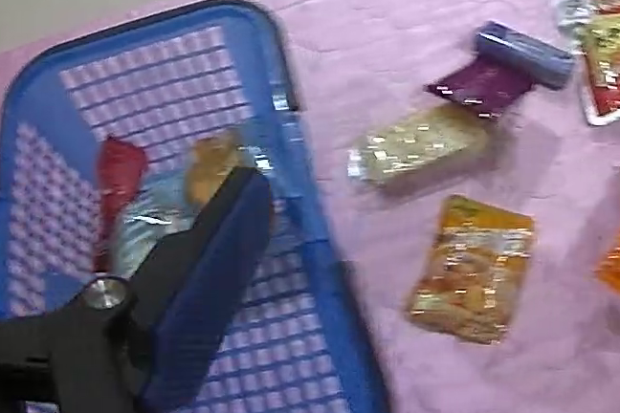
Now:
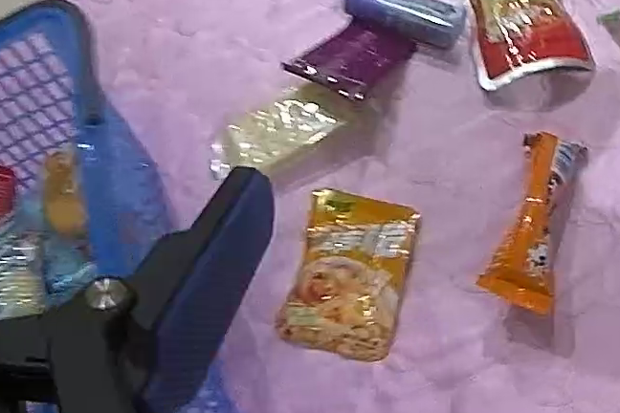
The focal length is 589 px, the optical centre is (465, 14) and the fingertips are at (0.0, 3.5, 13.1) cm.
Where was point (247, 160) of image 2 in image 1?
[383, 166]
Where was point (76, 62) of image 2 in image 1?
[258, 58]
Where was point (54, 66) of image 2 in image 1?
[222, 59]
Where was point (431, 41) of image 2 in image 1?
[547, 81]
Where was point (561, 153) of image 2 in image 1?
out of view
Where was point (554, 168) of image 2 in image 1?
out of view
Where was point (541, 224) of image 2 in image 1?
out of view
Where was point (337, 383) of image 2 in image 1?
[456, 363]
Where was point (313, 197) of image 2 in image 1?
[444, 202]
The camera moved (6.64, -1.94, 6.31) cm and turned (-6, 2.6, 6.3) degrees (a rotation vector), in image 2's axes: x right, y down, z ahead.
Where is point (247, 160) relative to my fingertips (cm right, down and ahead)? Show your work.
In image 1: (383, 166)
Lens distortion: too large to triangulate
Estimated depth ≈ 32.0 cm
Right of the camera ≈ -12.7 cm
Down from the camera ≈ 8.5 cm
Offset = (right, down, depth) − fingertips = (-12.7, 8.5, 32.0) − (0.0, 3.5, 13.1) = (-12.7, 5.0, 18.9) cm
Between the fingers? no
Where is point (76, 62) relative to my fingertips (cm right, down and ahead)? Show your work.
In image 1: (258, 58)
Lens distortion: too large to triangulate
Estimated depth ≈ 22.5 cm
Right of the camera ≈ -17.8 cm
Down from the camera ≈ 2.2 cm
Offset = (right, down, depth) − fingertips = (-17.8, 2.2, 22.5) − (0.0, 3.5, 13.1) = (-17.8, -1.3, 9.4) cm
Between the fingers? no
